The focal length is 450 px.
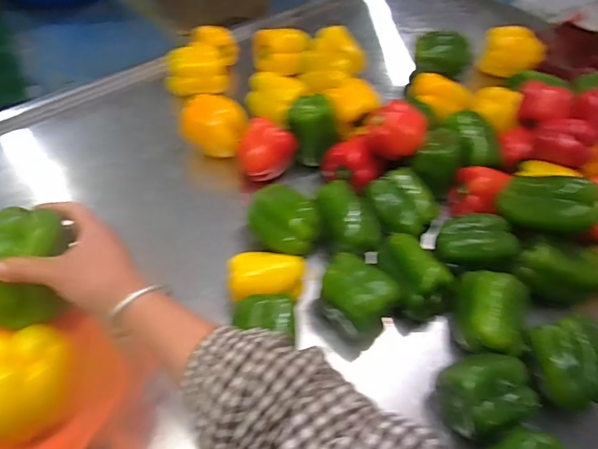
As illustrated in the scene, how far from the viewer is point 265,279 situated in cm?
56.6

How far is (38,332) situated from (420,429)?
31.5 cm

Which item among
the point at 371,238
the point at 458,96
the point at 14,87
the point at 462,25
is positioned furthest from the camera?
the point at 14,87

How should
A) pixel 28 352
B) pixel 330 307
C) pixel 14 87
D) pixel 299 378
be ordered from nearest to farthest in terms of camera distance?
pixel 299 378 < pixel 28 352 < pixel 330 307 < pixel 14 87

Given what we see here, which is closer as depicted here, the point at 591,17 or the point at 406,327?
the point at 406,327

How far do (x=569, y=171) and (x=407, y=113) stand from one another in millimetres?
259

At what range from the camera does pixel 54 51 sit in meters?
1.866

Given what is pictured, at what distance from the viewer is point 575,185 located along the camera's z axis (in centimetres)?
60.1

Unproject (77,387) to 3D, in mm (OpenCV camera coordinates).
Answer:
(-204, 150, 418)

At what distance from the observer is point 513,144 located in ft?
2.382

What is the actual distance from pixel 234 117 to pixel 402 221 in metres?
0.317

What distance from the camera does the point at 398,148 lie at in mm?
659

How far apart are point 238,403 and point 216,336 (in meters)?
0.062

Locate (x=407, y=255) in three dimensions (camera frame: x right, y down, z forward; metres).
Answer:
(0.144, 0.040, 0.599)

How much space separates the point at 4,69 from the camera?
179.4 centimetres

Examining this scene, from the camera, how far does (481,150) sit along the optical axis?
725 millimetres

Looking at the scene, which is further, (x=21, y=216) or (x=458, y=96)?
(x=458, y=96)

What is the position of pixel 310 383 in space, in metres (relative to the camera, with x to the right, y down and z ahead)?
(0.007, 0.104, 0.301)

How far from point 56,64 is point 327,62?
1.560 meters

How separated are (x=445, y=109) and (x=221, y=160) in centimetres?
38.9

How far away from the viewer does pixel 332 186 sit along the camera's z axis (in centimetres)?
64.8

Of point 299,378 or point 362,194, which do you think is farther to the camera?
point 362,194

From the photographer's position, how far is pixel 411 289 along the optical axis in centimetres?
58.7
